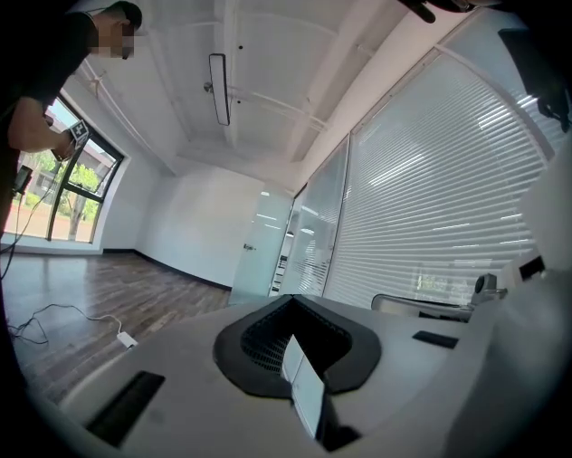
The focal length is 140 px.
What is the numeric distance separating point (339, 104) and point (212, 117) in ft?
8.39

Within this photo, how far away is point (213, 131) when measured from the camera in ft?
8.79

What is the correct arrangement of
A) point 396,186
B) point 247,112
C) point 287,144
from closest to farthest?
point 396,186 < point 247,112 < point 287,144

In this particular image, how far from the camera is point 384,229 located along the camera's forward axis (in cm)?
57.3

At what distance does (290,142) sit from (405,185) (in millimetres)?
2948

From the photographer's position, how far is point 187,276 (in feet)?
7.94

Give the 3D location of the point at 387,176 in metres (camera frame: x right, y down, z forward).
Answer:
(0.555, -0.285, 0.614)

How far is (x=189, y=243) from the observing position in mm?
2507

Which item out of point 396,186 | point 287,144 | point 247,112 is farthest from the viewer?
point 287,144

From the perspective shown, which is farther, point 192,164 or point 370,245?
point 192,164

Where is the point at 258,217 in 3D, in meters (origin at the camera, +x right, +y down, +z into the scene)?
(-0.477, -0.196, 2.330)

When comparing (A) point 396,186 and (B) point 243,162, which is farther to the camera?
(B) point 243,162

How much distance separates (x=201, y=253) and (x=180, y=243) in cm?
51.1

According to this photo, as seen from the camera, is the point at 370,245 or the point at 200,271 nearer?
the point at 370,245

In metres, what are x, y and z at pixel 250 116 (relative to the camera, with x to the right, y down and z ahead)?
(-0.738, -2.288, 2.264)

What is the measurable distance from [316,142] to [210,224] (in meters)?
2.76

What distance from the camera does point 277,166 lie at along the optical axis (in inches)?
129.17

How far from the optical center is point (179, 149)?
2.60 m

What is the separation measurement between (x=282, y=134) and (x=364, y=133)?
2.28 meters

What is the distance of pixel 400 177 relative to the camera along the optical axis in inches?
20.78

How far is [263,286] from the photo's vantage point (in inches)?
98.11

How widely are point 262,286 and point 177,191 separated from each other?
2.75 metres

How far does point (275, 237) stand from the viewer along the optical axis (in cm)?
270.2
